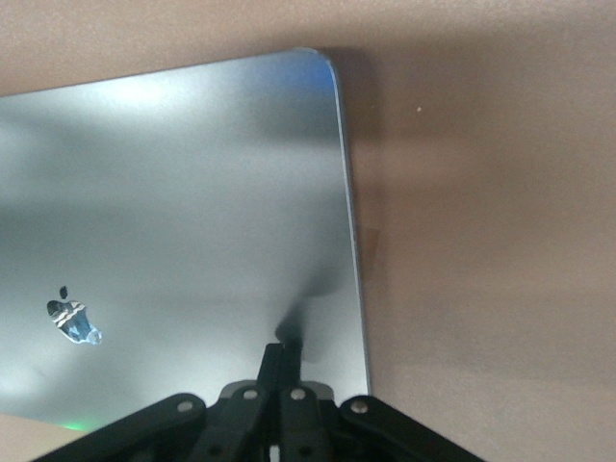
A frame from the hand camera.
**How much distance separates the camera from the spot at pixel 19,61?**
~5.7 in.

**whether the spot at pixel 548,103 is farther from the viewer than the spot at pixel 125,89**
No.

**I want the one farther from the camera, the spot at pixel 323,332 or the spot at pixel 379,198.**
The spot at pixel 323,332.

**Is the spot at pixel 412,172 or the spot at pixel 475,397 the nearer one?**
The spot at pixel 412,172.

**Between the spot at pixel 19,61 and the spot at pixel 379,198, how far is it?**
~5.9 in.

**Please determine how far apart the spot at pixel 323,332 and the spot at pixel 548,103 are.**
~4.4 in.

